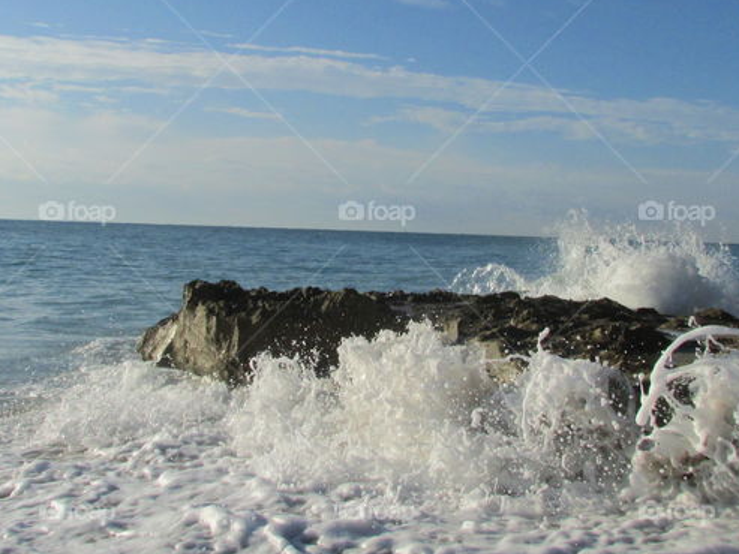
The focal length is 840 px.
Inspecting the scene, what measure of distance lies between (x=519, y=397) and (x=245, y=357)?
3.86 meters

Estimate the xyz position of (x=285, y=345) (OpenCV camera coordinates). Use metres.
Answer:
(-0.94, 0.76, 9.38)

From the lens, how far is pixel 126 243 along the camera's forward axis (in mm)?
51954

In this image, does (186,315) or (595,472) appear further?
(186,315)

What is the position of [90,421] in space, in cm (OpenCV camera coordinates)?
(-258, 134, 777)

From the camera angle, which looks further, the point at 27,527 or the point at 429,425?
the point at 429,425

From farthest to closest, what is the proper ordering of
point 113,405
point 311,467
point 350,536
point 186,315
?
point 186,315 > point 113,405 > point 311,467 > point 350,536

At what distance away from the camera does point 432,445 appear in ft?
20.9

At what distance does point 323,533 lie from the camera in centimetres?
502

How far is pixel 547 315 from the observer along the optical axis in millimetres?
9872

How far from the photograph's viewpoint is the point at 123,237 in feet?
203

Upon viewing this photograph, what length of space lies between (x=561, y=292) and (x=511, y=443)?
34.0ft

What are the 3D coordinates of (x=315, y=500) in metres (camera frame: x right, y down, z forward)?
(-0.36, 1.48, 5.62)

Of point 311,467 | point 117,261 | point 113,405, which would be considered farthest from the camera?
point 117,261

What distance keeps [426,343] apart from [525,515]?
2186 millimetres

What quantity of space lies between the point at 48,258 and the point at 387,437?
30.9 meters

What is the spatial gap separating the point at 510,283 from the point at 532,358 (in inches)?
447

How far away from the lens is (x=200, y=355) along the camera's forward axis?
10159 millimetres

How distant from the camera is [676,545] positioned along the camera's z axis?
15.6ft

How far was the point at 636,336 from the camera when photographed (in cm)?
803

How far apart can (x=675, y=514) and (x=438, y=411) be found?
2028 mm

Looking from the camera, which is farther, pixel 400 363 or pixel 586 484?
pixel 400 363

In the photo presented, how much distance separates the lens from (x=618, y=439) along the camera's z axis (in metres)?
5.97
